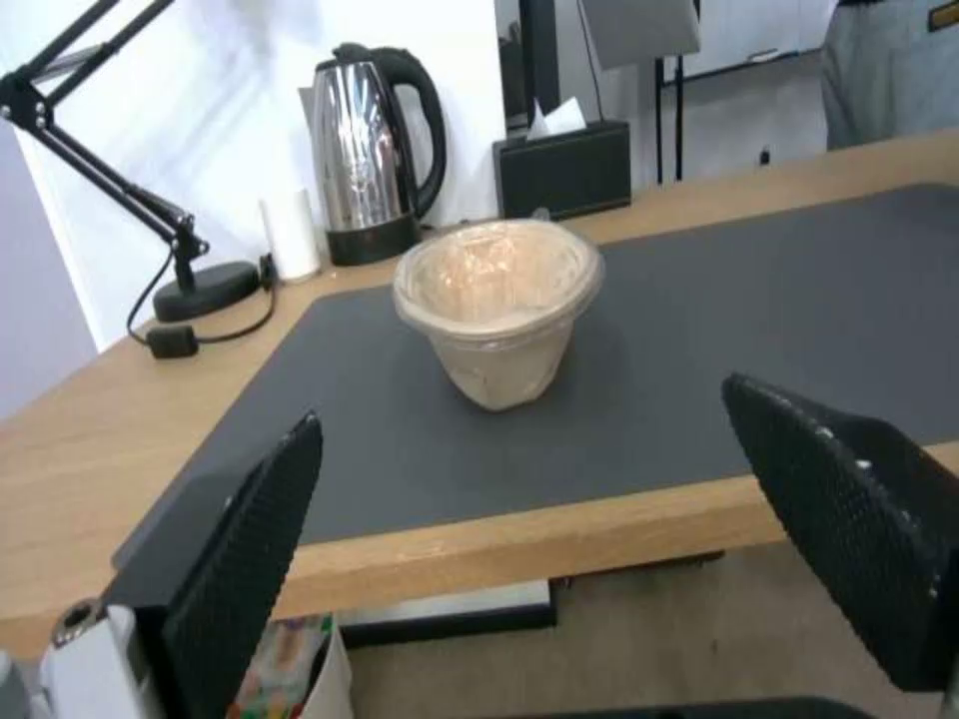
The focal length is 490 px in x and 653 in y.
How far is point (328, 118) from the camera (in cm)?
65.5
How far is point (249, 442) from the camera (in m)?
0.339
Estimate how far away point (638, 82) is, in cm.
245.3
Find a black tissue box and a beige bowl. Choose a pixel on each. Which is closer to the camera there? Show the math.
Black tissue box: at (574, 173), depth: about 70.6 cm
Beige bowl: at (497, 293), depth: about 41.0 cm
Comparison: 41.0 < 70.6
Answer: beige bowl
